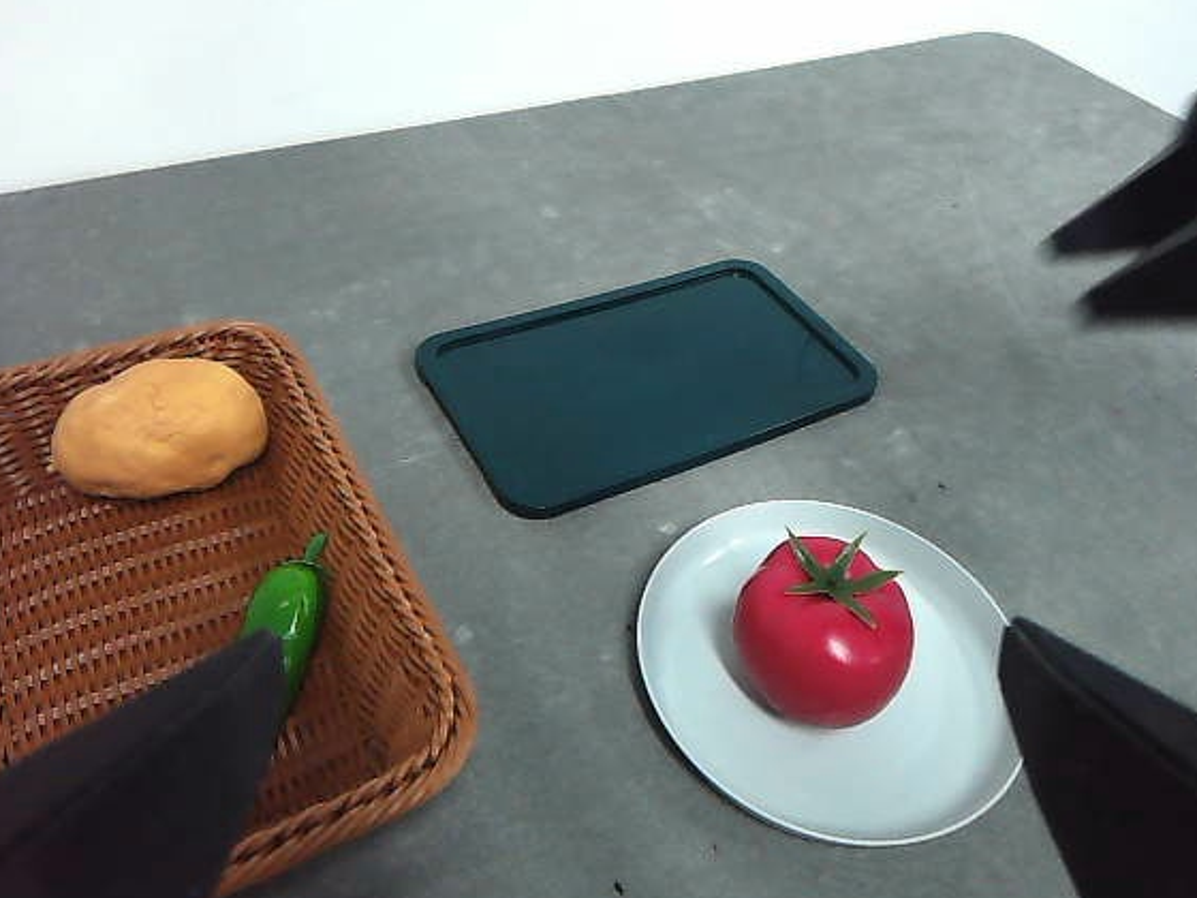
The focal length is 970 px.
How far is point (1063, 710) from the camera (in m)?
0.104
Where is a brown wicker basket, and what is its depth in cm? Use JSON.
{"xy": [407, 642], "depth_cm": 39.1}
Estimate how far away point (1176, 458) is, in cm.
61.3
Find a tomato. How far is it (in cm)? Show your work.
Location: (824, 633)
Opposite edges: (743, 585), (900, 681)
Span in the image = √((900 - 743)² + (681 - 585)²) = 184 px
Real span ≈ 7.8 cm
Distance from the camera = focal length · real span / span in the image = 970 · 7.8 / 184 = 41.1 cm
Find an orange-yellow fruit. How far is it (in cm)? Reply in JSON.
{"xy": [157, 428], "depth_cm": 45.1}
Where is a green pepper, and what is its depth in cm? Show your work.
Location: (285, 606)
Opposite edges: (247, 605), (321, 626)
Span in the image = √((321 - 247)² + (626 - 605)²) = 77 px
Real span ≈ 3.2 cm
Distance from the camera = focal length · real span / span in the image = 970 · 3.2 / 77 = 40.3 cm
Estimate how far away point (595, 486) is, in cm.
53.9
